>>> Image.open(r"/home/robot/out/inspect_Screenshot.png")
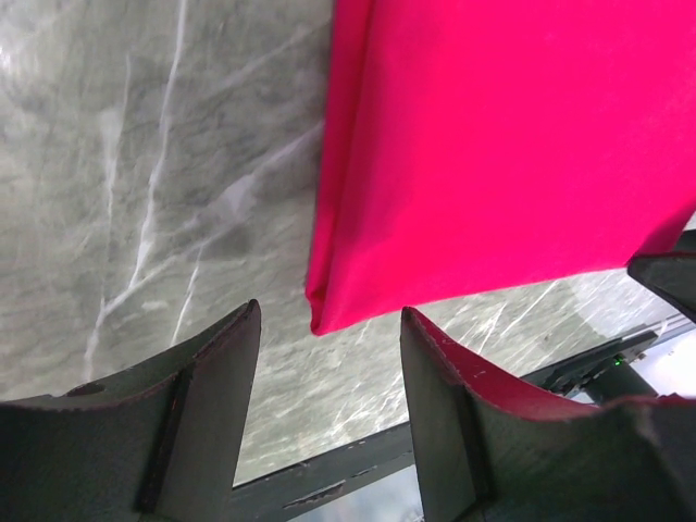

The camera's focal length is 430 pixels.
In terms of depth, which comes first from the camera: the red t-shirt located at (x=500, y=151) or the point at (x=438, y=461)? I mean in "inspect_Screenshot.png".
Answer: The point at (x=438, y=461).
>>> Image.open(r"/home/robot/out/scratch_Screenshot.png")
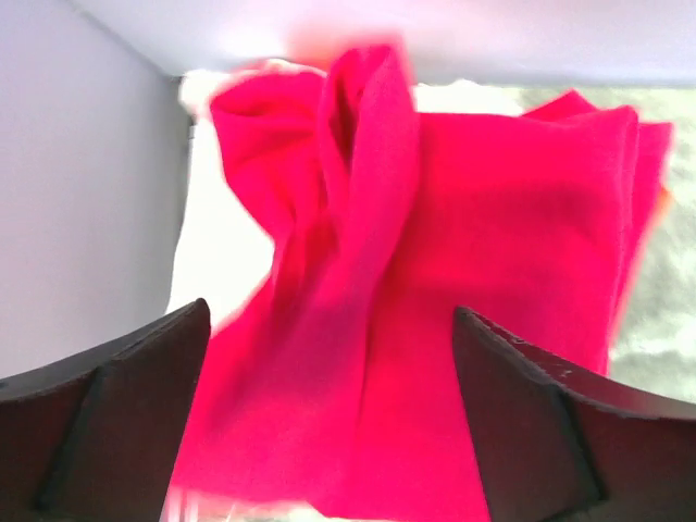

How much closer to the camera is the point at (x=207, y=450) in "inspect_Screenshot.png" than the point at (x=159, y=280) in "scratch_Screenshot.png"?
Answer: 233 mm.
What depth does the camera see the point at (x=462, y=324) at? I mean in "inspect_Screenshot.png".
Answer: 294 mm.
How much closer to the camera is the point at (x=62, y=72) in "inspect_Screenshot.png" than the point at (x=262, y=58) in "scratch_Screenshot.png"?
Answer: 164 mm.
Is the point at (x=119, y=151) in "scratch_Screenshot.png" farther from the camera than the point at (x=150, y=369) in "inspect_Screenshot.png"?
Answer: Yes.
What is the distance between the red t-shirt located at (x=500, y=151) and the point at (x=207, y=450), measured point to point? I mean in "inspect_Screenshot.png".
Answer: 147 mm.
